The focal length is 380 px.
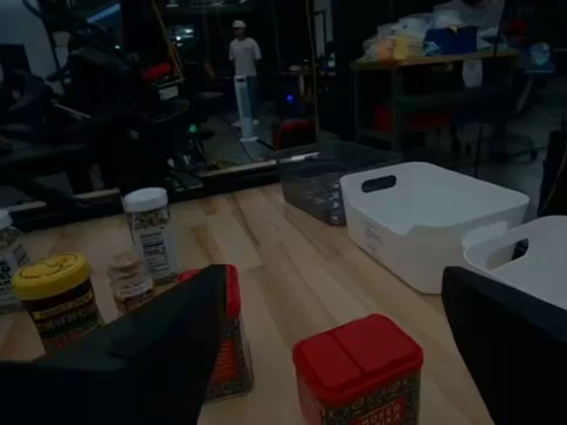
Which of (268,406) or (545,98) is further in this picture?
(545,98)

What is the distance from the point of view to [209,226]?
23.95 inches

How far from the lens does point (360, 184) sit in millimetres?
512

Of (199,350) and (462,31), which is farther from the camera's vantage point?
(462,31)

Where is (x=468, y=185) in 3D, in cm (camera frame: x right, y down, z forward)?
(22.2, -3.2, 45.1)

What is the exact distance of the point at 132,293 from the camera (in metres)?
0.390

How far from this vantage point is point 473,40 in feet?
9.764

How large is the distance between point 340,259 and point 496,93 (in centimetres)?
348.3

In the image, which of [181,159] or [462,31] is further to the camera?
[462,31]

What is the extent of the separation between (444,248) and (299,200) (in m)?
0.308

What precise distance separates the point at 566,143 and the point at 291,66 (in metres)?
3.269

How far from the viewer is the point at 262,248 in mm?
518

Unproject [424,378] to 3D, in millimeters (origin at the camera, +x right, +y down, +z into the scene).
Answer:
(107, 125, 283)

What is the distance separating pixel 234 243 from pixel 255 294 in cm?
13.6

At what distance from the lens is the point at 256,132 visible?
4693 mm

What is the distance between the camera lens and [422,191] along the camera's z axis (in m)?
0.523

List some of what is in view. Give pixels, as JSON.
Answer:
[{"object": "person", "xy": [243, 53]}]

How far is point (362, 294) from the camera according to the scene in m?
0.394
